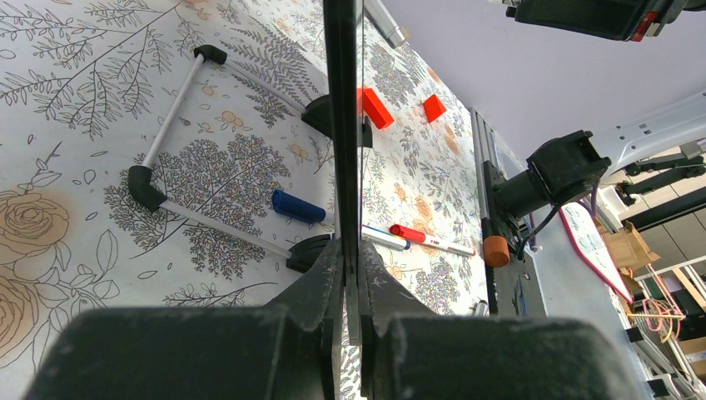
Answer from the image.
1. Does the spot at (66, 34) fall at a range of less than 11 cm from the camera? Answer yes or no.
no
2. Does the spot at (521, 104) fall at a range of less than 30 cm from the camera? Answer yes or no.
no
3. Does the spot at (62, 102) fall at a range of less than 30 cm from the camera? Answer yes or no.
yes
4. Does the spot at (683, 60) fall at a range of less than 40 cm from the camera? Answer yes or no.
no
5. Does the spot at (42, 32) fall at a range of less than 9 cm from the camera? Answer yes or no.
no
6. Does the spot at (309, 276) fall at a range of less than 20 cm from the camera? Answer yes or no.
yes
